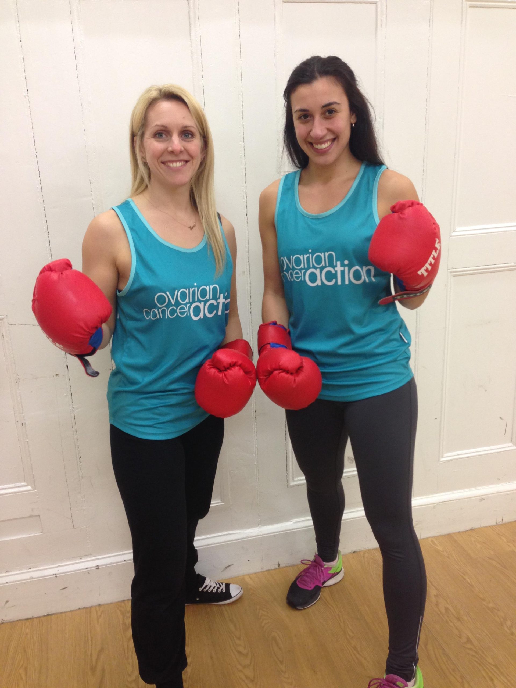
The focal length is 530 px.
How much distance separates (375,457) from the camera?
1307mm

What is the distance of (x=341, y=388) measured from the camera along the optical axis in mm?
1359

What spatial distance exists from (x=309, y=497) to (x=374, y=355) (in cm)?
59

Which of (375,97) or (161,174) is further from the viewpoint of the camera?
(375,97)

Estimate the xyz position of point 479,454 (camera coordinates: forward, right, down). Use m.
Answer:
(2.08, 0.87, 0.43)

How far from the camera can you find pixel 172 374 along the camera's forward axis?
4.20 ft

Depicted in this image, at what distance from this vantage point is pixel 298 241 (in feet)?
4.36

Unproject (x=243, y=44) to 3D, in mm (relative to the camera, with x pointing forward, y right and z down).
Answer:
(1538, -43, -868)

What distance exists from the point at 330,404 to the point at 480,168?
1013mm

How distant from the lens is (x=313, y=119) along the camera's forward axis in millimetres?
1262

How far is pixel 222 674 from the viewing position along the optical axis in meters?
1.51

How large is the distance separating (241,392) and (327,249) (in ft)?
1.33

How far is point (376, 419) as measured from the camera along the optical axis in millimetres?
1310

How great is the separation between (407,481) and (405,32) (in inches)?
52.5

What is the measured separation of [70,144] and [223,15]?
57cm

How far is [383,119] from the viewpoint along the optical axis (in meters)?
1.68

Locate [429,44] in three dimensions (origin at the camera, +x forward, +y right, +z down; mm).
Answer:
(1646, 531, -929)

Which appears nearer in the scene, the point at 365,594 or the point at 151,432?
the point at 151,432

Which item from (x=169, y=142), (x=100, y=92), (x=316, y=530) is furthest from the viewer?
(x=316, y=530)

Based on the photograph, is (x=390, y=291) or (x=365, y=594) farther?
(x=365, y=594)

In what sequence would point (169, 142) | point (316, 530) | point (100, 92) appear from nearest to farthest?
point (169, 142) < point (100, 92) < point (316, 530)

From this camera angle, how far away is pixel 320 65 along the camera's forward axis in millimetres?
1242

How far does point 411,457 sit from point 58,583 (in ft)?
4.08
